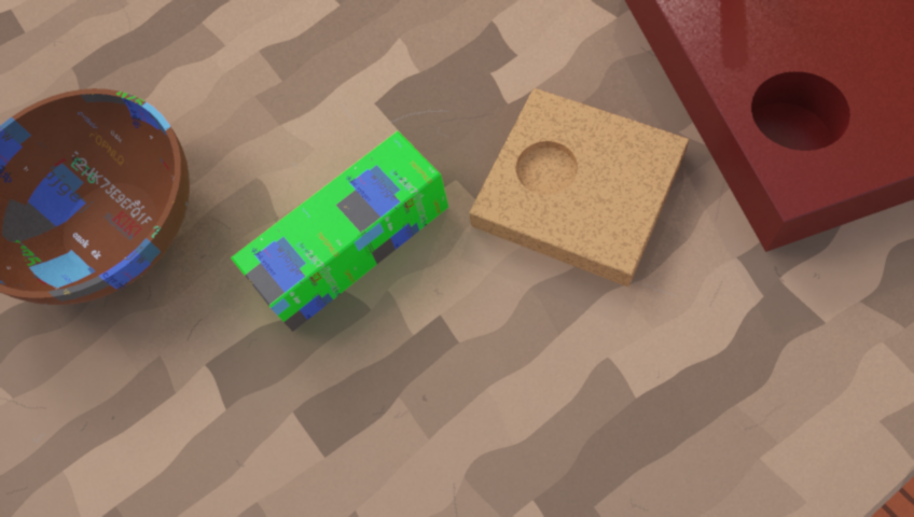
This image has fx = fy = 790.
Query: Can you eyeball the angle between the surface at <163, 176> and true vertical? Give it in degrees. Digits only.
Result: 50
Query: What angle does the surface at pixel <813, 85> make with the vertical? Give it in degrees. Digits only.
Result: 0
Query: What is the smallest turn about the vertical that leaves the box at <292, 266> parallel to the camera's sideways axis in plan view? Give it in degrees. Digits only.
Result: 40
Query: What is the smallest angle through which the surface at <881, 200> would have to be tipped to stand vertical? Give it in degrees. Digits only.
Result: 0
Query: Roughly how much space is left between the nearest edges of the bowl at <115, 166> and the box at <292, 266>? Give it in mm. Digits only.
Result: 31
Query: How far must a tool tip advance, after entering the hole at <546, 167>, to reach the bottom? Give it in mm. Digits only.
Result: 6
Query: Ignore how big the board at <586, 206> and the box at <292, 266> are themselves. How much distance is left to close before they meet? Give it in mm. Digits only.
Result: 14
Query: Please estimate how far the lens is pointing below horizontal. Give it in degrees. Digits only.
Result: 66
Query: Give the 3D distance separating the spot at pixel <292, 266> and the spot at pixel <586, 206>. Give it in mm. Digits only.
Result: 130
